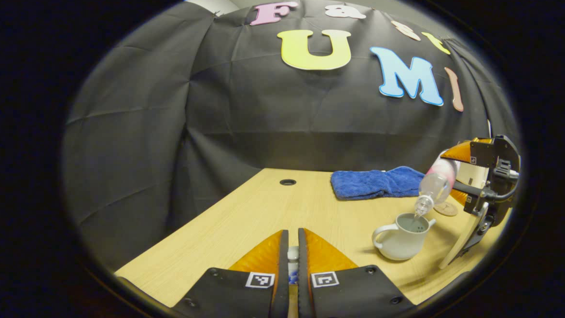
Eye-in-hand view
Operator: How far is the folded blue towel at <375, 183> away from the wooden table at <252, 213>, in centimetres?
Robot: 36.6 cm
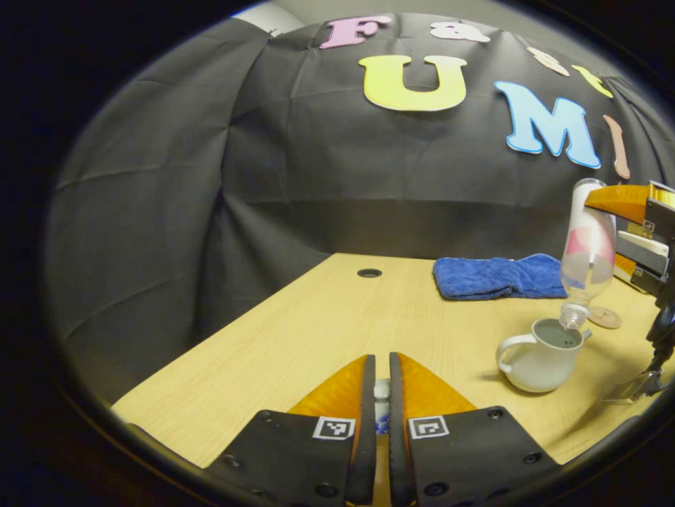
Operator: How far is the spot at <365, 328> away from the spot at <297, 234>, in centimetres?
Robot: 49.1 cm
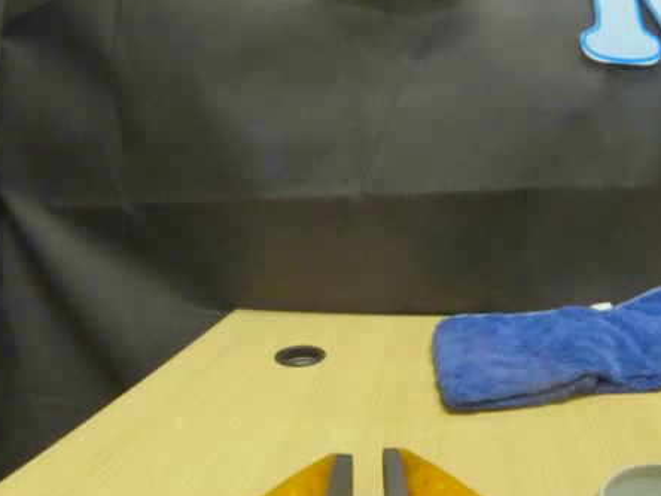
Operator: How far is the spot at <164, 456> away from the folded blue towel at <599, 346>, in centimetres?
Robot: 41.0 cm
